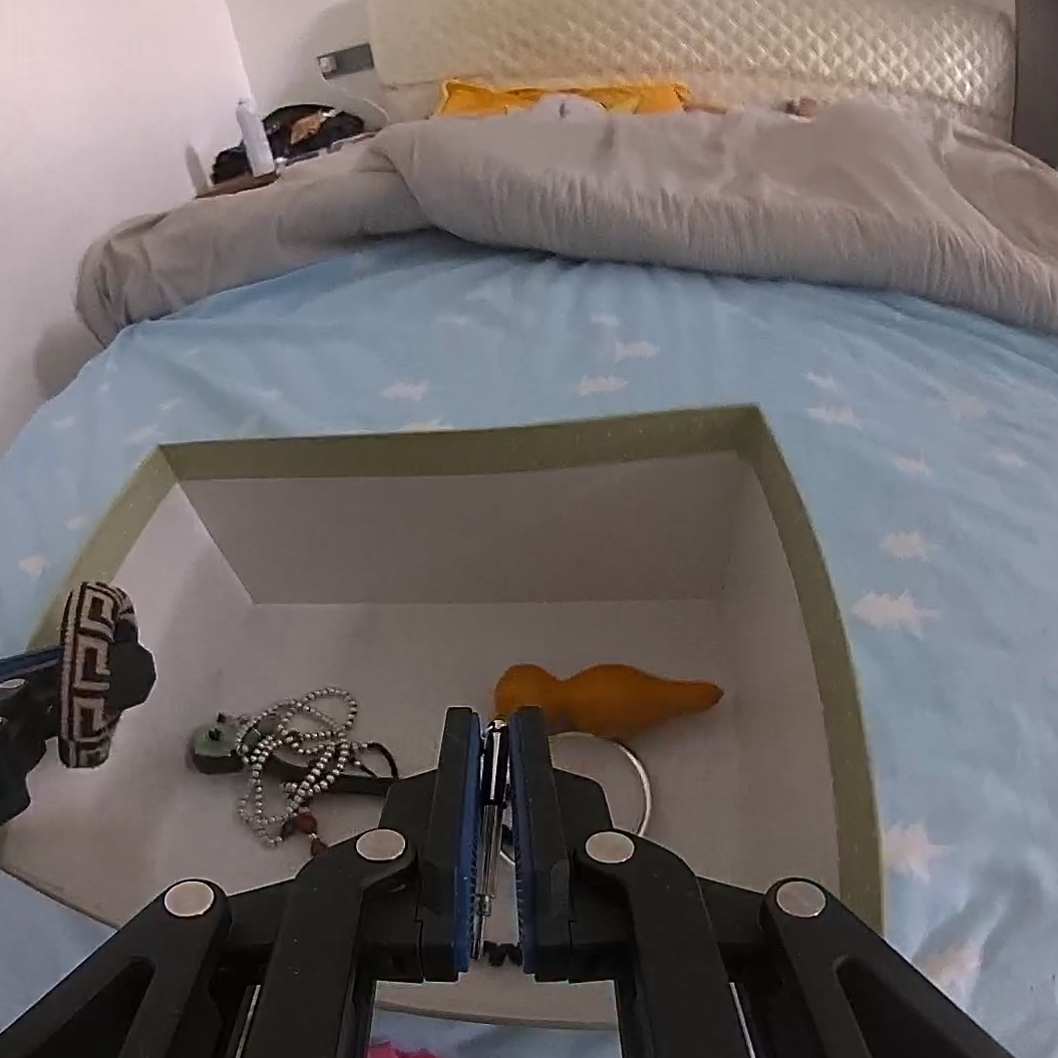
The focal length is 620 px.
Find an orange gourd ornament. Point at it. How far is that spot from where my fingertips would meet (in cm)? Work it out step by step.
Where the fingertips would meet: at (491, 736), depth ≈ 12.9 cm
Orange gourd ornament: at (613, 701), depth ≈ 22.2 cm
Forward = object depth − fingertip depth = 22.2 − 12.9 = 9.3 cm
Right of the fingertips ≈ 4.6 cm
Down from the fingertips ≈ 1.3 cm
Distance = √(forward² + right² + down²) = √(9.3² + 4.6² + 1.3²) = 10.5 cm
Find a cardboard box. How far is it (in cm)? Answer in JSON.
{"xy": [395, 570], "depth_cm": 26.7}
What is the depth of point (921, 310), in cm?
41.1
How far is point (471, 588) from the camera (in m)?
0.272
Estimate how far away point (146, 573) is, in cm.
22.6
